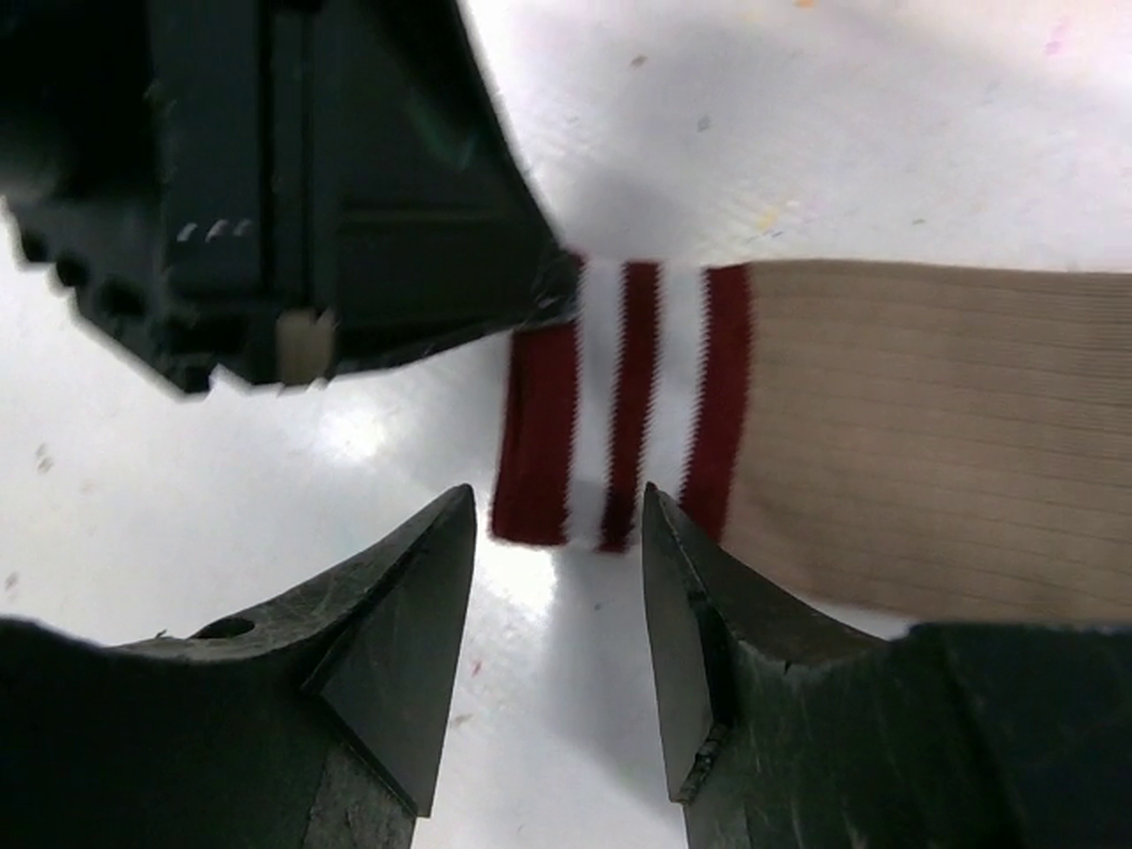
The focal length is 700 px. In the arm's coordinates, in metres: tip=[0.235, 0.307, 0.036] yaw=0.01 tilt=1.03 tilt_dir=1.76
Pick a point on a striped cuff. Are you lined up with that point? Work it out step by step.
Striped cuff: at (627, 397)
Spot straight below the gripper: (590, 507)
Error right in the image ~ 0.009 m
Error up in the image ~ 0.027 m
Image right, in the arm's axes = (cos(yaw), sin(yaw)) = (cos(0.01), sin(0.01)) = (1.000, 0.010)
Image up, in the arm's axes = (-sin(yaw), cos(yaw)) = (-0.010, 1.000)
Move = error right * image right + error up * image up = 0.009 * (1.000, 0.010) + 0.027 * (-0.010, 1.000) = (0.009, 0.027) m
Target = tip + move = (0.235, 0.307) + (0.009, 0.027) = (0.244, 0.334) m
Length of the move = sqrt(0.009**2 + 0.027**2) = 0.028 m
Lined up (within 0.02 m)? 0.028 >= 0.02, so no
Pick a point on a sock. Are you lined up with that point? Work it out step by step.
Sock: at (902, 437)
Spot straight below the gripper: (590, 507)
Error right in the image ~ 0.073 m
Error up in the image ~ 0.015 m
Image right, in the arm's axes = (cos(yaw), sin(yaw)) = (cos(0.01), sin(0.01)) = (1.000, 0.010)
Image up, in the arm's axes = (-sin(yaw), cos(yaw)) = (-0.010, 1.000)
Move = error right * image right + error up * image up = 0.073 * (1.000, 0.010) + 0.015 * (-0.010, 1.000) = (0.073, 0.016) m
Target = tip + move = (0.235, 0.307) + (0.073, 0.016) = (0.308, 0.323) m
Length of the move = sqrt(0.073**2 + 0.016**2) = 0.075 m
Lined up (within 0.02 m)? 0.075 >= 0.02, so no
